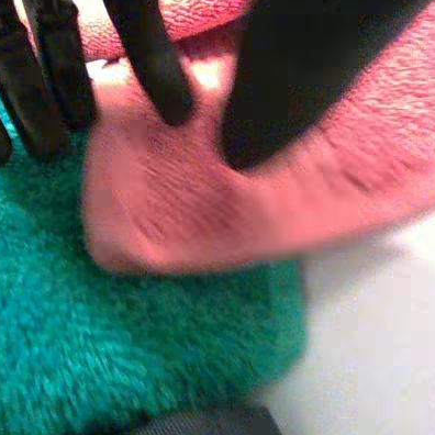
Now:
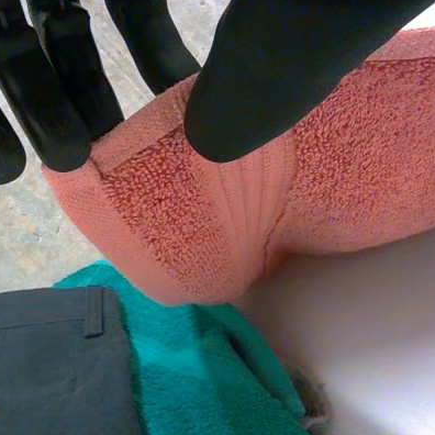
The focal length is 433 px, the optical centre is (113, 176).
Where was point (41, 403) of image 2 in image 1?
out of view
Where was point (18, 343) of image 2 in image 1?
out of view
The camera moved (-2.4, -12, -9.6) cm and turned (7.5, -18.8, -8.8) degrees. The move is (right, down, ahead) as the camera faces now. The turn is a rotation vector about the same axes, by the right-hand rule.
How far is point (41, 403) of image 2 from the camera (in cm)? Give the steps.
In image 1: out of view, so can't triangulate
Depth ≈ 24.0 cm
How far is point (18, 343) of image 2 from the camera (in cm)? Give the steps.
In image 1: out of view, so can't triangulate
Depth ≈ 29.7 cm
